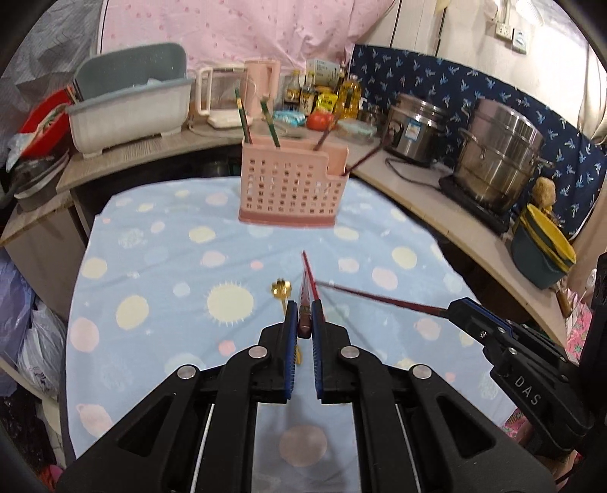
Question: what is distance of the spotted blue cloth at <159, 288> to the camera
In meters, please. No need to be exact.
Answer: It's roughly 0.27 m from the lens.

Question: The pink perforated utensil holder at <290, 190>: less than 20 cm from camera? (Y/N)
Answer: N

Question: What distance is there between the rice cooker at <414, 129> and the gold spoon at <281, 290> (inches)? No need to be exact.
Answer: Approximately 30 in.

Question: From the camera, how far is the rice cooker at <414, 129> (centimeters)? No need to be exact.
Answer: 71 cm.

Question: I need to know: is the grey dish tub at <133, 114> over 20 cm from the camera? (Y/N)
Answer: Y

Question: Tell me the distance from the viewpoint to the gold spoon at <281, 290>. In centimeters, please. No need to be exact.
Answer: 30 cm.

